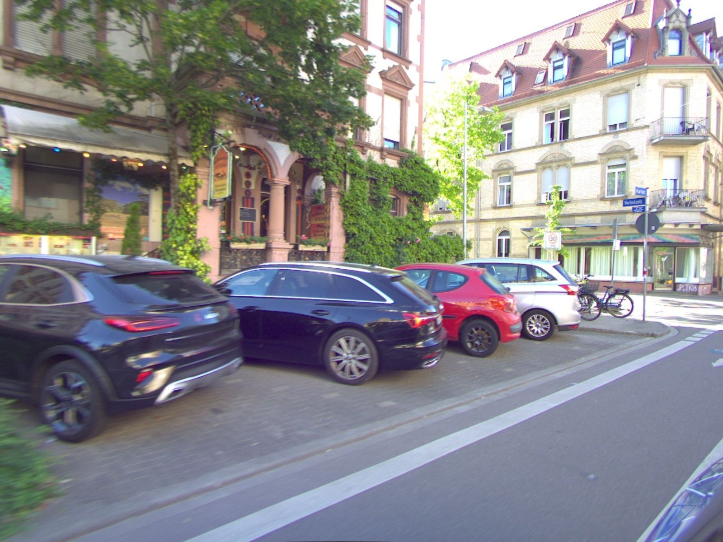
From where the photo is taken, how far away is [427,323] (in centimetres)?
562

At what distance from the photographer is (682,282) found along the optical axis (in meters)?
26.2

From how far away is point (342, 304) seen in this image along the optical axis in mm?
5602

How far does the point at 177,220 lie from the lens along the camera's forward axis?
9.58 metres

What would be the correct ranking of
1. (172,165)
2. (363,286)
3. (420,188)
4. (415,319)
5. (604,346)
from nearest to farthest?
1. (415,319)
2. (363,286)
3. (604,346)
4. (172,165)
5. (420,188)

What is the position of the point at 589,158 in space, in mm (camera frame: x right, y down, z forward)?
(13817, -6606, 27918)

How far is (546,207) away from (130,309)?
3006 cm

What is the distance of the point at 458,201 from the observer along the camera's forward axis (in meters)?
19.8

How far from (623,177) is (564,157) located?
3610 millimetres

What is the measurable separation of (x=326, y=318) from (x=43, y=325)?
9.48 feet

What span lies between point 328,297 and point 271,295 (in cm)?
79

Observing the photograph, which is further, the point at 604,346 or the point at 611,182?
the point at 611,182

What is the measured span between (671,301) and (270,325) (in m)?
20.5

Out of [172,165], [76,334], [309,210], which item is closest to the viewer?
[76,334]

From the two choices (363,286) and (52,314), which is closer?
(52,314)

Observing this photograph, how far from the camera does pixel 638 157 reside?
2606 centimetres

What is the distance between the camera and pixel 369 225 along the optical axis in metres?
13.2

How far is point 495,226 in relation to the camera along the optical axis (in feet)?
107

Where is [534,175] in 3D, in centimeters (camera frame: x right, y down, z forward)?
(1150, -614, 3046)

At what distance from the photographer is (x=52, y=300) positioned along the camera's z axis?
391 cm

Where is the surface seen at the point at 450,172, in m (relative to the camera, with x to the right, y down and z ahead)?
(3.81, -4.06, 19.42)

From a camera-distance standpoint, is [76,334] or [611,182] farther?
[611,182]

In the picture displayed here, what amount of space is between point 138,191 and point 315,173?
523 centimetres
